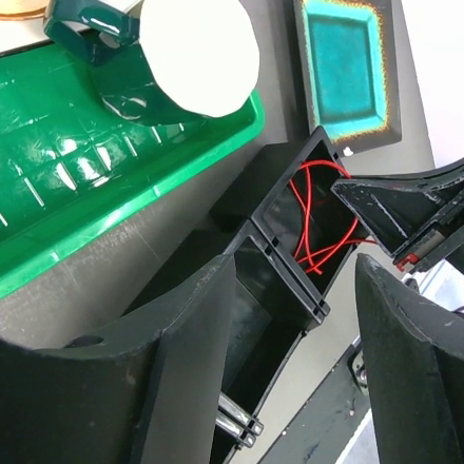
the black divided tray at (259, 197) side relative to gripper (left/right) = left
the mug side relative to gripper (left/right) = left
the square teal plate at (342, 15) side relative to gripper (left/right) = right
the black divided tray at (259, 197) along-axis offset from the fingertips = 151 mm
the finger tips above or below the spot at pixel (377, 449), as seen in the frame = above
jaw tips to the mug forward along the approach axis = 133 mm
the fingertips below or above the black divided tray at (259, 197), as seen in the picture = below
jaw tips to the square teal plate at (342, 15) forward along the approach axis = 428 mm
